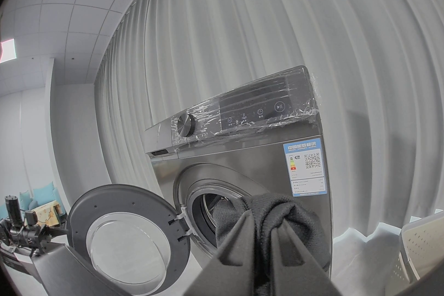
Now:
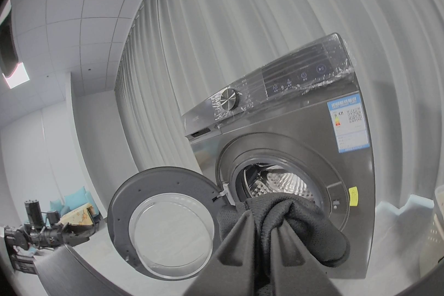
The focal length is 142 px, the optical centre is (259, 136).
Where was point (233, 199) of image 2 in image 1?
[191, 223]
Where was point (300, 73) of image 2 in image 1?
[257, 108]
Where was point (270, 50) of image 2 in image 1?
[247, 69]
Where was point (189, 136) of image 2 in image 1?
[149, 153]
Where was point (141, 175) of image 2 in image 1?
[98, 190]
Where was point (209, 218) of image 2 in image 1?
[164, 241]
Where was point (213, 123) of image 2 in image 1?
[170, 146]
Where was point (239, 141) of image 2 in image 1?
[195, 169]
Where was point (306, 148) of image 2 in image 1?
[260, 188]
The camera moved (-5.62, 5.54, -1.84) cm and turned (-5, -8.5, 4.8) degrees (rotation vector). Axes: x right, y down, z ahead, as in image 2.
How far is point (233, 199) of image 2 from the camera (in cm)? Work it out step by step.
Match in image 1: (191, 223)
Lens distortion: too large to triangulate
Estimated depth ≈ 53.4 cm
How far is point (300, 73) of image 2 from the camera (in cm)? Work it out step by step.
Match in image 1: (257, 108)
Lens distortion: too large to triangulate
Estimated depth ≈ 27.7 cm
